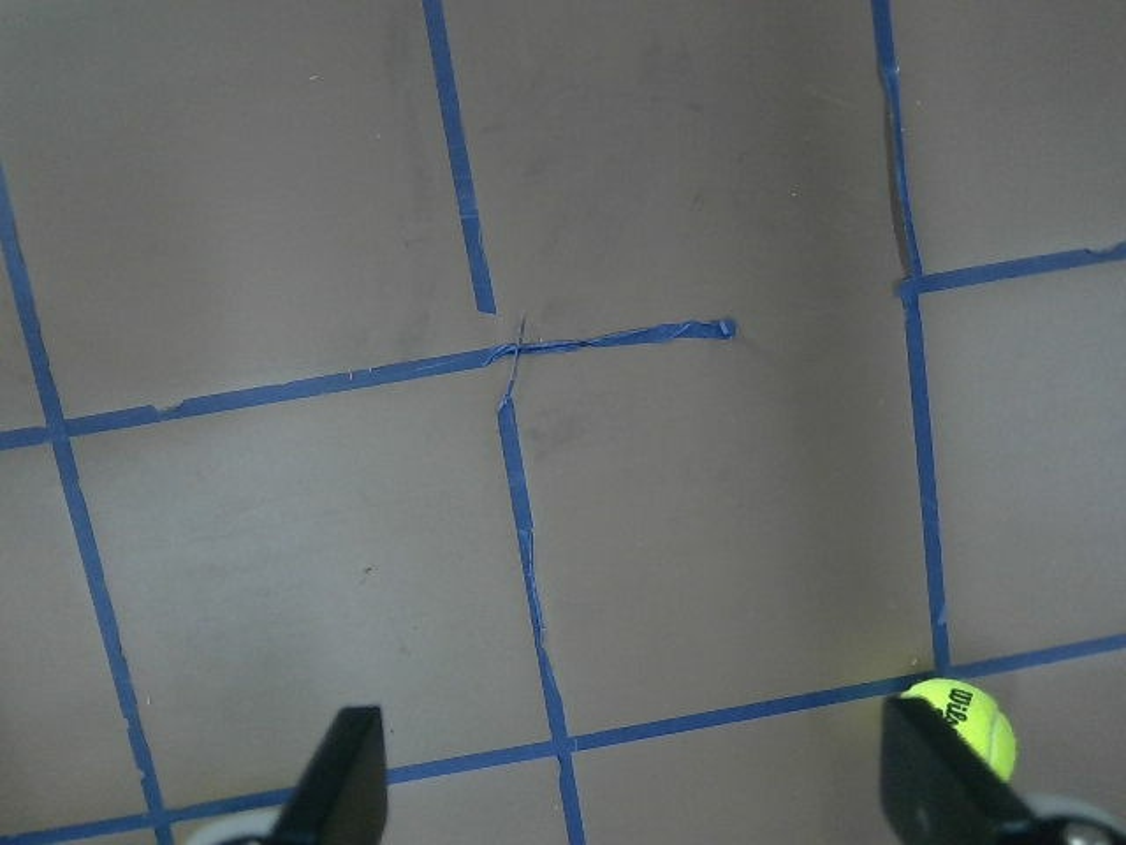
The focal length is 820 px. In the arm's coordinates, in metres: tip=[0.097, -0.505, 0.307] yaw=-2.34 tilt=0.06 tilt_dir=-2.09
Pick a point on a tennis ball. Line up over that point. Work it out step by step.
Tennis ball: pixel (968, 708)
Where the gripper would land: (560, 479)
Gap right in the picture ≈ 0.220 m
Gap up in the picture ≈ -0.129 m
Picture right, in the arm's axes = (cos(yaw), sin(yaw)) = (cos(-2.34), sin(-2.34)) = (-0.696, -0.718)
Picture up, in the arm's axes = (-sin(yaw), cos(yaw)) = (0.718, -0.696)
Move = gap right × picture right + gap up × picture up = 0.220 × (-0.696, -0.718) + (-0.129) × (0.718, -0.696) = (-0.246, -0.068) m
Goal = tip + move = (0.097, -0.505) + (-0.246, -0.068) = (-0.149, -0.573) m
Length of the move = √((-0.246)² + (-0.068)²) = 0.255 m
Lined up to begin with (within 0.02 m)? 0.255 ≥ 0.02, so no
